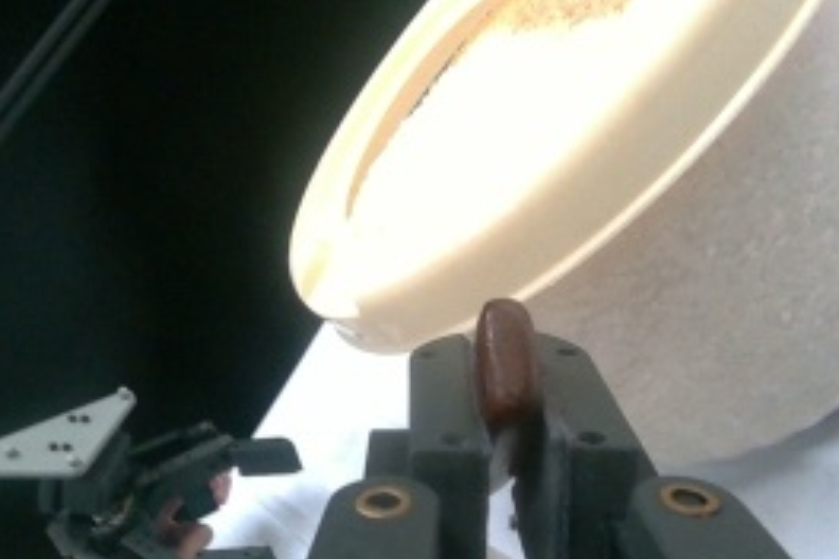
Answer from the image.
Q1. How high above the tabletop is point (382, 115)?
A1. 143 millimeters

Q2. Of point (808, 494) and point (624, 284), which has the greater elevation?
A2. point (624, 284)

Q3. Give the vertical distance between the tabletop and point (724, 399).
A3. 52 millimeters

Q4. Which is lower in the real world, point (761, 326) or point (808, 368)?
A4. point (808, 368)

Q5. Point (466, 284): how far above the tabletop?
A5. 138 millimeters

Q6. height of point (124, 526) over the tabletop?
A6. 105 millimeters

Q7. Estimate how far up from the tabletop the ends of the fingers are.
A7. 149 millimeters

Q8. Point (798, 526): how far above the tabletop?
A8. 0 millimeters

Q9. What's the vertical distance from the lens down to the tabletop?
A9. 211 millimeters

